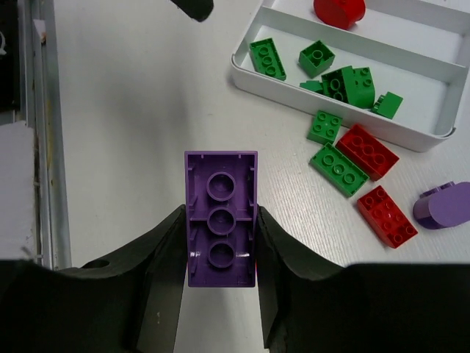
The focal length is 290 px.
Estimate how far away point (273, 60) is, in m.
0.381
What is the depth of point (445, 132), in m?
0.317
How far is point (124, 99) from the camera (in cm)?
39.7
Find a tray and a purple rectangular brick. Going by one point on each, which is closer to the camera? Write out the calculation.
Tray: at (421, 65), depth ≈ 35.6 cm
Purple rectangular brick: at (221, 178), depth ≈ 13.1 cm
Compare the depths: 13.1 < 35.6
Answer: purple rectangular brick
